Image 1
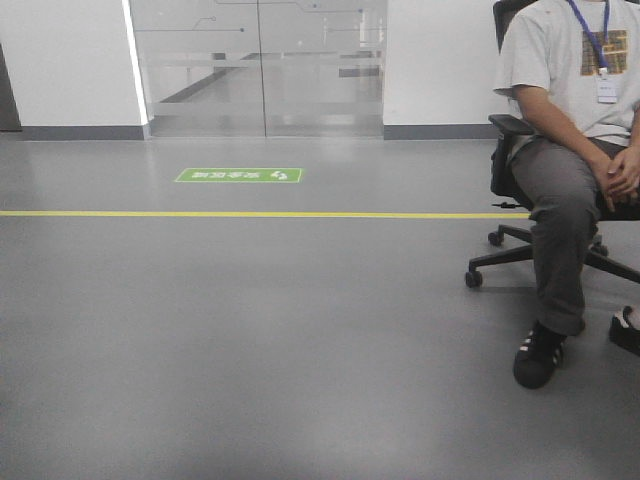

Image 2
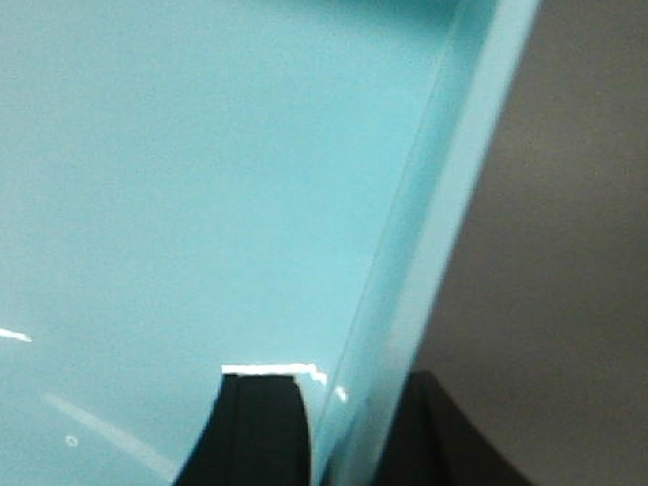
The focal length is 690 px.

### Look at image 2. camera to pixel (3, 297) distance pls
19.6 centimeters

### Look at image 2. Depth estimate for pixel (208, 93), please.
18.6 centimeters

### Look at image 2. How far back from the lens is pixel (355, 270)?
19.0 centimeters

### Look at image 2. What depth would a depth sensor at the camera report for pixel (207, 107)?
18.6 centimeters

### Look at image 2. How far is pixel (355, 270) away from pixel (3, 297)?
10.0 centimeters

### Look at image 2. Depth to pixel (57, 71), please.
18.9 centimeters

